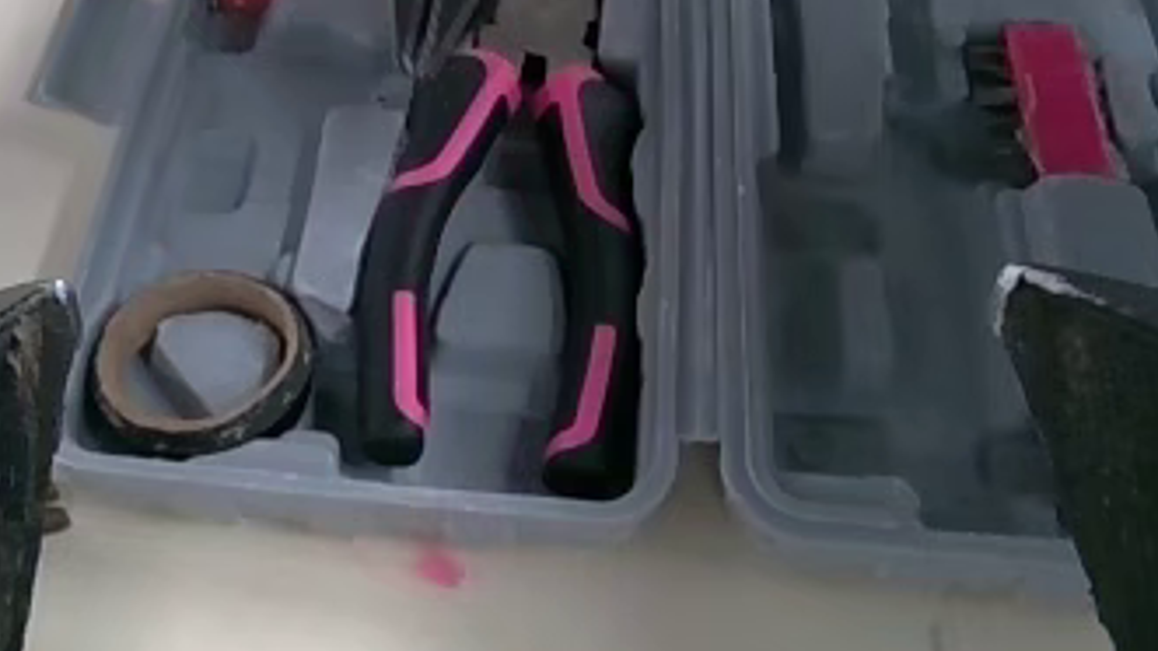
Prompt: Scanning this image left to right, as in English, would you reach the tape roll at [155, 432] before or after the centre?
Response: Before

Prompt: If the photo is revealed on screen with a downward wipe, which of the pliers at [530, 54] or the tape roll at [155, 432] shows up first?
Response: The pliers

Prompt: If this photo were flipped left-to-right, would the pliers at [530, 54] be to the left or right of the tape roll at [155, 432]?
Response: Left

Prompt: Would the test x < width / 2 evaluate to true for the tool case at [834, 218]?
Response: No

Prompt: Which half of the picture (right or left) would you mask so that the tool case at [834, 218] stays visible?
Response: Left

